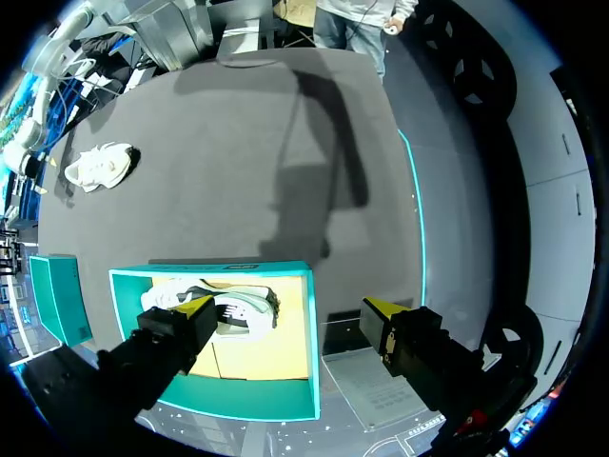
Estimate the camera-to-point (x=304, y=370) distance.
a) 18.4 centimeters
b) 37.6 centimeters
b) 37.6 centimeters
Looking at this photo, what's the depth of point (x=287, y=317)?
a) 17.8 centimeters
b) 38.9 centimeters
b) 38.9 centimeters
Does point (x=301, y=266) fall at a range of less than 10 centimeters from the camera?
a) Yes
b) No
b) No
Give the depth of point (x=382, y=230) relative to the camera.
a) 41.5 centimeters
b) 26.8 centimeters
a) 41.5 centimeters
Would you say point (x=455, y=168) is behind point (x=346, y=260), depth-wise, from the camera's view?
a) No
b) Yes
b) Yes
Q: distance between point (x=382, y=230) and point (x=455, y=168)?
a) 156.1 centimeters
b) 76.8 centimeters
a) 156.1 centimeters
